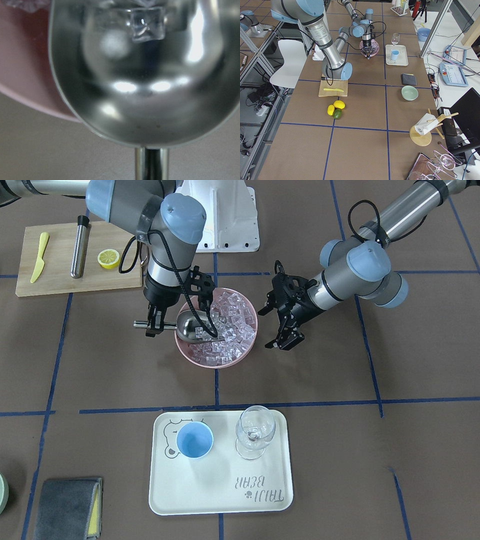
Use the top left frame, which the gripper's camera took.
### The scoop at pixel 152,63 and pixel 114,152: which one is nearer to the camera?
1: the scoop at pixel 152,63
2: pixel 114,152
1

### How far does pixel 51,93 lie from the point of view of this shot?
1: 0.120 m
2: 0.253 m
1

### How much is the distance from pixel 174,16 to the scoop at pixel 152,63?
1: 0.014 m
2: 0.119 m
3: 0.028 m
4: 0.058 m
3

### What's the distance to pixel 191,126 from the camera position?
1: 0.111 m
2: 0.227 m
1

